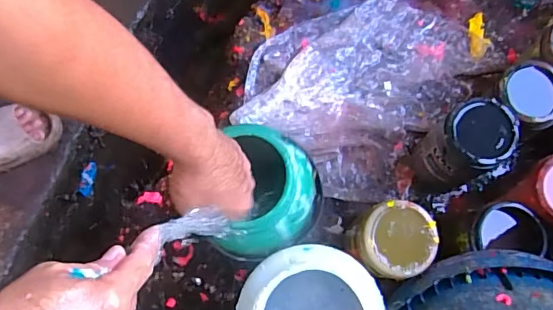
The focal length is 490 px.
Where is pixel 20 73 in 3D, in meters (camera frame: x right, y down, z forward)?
(-0.169, -0.054, 0.330)

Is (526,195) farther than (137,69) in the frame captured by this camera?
Yes

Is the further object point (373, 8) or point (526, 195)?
point (373, 8)

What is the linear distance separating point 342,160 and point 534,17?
1.376 feet

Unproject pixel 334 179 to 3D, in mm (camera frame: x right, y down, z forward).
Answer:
(93, 39, 781)

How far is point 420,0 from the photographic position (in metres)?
0.85

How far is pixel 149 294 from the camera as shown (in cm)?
74.9

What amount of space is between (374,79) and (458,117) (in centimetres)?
21.8

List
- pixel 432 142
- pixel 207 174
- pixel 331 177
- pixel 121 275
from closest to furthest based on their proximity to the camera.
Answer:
pixel 121 275
pixel 207 174
pixel 432 142
pixel 331 177

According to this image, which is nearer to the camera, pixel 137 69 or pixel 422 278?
pixel 137 69

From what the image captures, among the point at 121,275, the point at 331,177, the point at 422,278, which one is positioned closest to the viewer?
the point at 121,275

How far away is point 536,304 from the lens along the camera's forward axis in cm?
50.9

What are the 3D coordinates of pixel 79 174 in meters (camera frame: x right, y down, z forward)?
(-0.444, 0.043, 1.128)

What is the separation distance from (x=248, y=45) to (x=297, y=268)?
447 millimetres

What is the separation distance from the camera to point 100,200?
1155 mm

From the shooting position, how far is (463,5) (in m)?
0.85

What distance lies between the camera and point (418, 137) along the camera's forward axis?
2.591ft

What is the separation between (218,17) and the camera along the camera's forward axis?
1237mm

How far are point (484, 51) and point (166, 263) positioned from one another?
62.0cm

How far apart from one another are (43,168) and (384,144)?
0.71 meters

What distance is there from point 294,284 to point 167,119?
38.0 centimetres

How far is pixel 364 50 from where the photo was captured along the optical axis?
32.60 inches

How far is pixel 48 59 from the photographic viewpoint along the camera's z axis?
32.6 cm
